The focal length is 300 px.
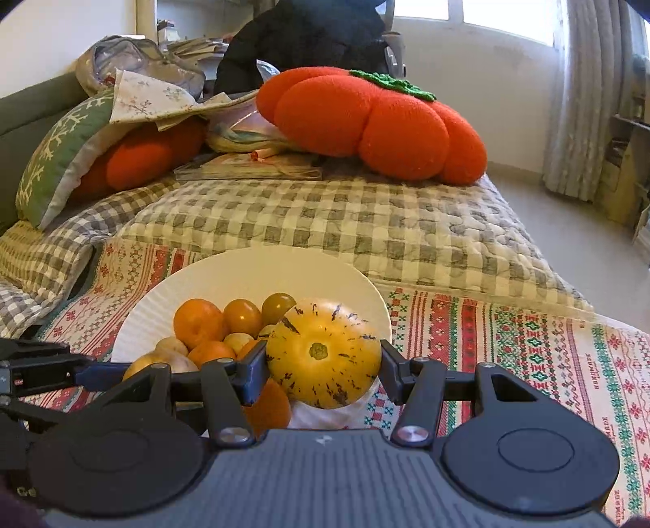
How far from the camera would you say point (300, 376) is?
0.379 ft

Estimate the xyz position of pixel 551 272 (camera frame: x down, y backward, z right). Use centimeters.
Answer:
(-0.4, -24.8, 23.8)

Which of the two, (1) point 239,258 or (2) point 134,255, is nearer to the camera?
(1) point 239,258

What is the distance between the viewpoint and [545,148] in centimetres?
152.2

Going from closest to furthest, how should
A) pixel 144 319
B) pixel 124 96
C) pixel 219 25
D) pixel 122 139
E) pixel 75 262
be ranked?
pixel 144 319, pixel 75 262, pixel 124 96, pixel 122 139, pixel 219 25

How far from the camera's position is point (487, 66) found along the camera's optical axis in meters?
1.392

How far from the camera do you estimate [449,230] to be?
0.277 m

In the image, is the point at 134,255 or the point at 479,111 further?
the point at 479,111

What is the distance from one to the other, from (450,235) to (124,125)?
54.1 centimetres

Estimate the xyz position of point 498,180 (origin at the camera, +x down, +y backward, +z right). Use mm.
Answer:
(-640, -1698, 1175)

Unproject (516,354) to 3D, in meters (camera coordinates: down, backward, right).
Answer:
(0.068, -0.216, 0.168)

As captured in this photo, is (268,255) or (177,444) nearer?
(177,444)

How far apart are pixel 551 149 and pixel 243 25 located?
2.298m

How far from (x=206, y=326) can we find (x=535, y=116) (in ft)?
7.344

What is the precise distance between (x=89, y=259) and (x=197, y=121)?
34.9cm

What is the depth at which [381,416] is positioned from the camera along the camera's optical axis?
0.617 feet

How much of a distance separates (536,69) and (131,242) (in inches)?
90.37

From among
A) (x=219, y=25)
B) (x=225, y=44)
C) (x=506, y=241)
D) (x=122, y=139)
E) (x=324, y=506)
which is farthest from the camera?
(x=219, y=25)

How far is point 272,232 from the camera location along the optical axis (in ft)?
0.990

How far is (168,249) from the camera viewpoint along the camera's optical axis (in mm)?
322

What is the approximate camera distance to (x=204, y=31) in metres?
1.347

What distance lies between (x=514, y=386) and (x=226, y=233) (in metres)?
0.296

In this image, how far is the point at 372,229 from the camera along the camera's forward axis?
0.938ft
